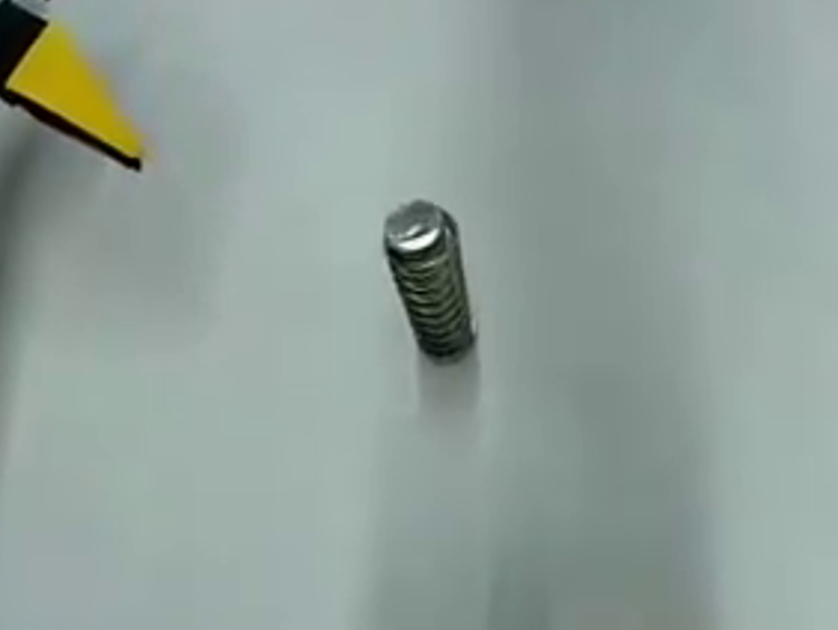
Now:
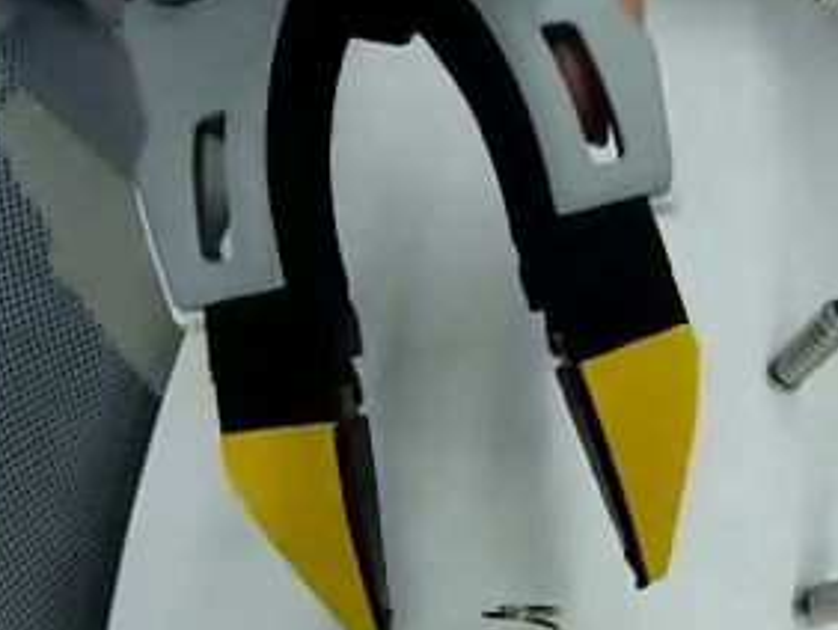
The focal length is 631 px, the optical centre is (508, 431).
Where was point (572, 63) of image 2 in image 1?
moved
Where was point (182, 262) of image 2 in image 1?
moved
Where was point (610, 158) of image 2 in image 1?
moved
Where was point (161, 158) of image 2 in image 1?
moved
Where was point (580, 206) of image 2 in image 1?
moved
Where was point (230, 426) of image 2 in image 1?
moved
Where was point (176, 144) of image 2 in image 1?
moved
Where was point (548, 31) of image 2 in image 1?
moved
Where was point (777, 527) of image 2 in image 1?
[446, 580]
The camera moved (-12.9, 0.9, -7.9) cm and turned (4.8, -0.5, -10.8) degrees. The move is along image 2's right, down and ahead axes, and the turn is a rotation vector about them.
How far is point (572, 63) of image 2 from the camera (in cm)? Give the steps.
Same point in image 1: it moved, so can't triangulate
Depth by eye ≈ 9.4 cm
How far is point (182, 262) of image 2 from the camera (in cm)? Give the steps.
Same point in image 1: it moved, so can't triangulate
Depth by eye ≈ 9.4 cm
